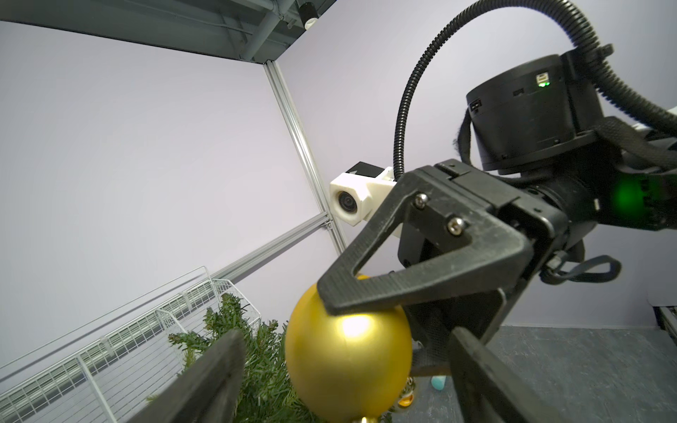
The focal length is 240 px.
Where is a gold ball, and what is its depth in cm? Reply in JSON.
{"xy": [346, 354], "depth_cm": 9.2}
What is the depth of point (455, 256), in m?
0.097
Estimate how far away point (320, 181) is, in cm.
87.8
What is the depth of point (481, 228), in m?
0.101
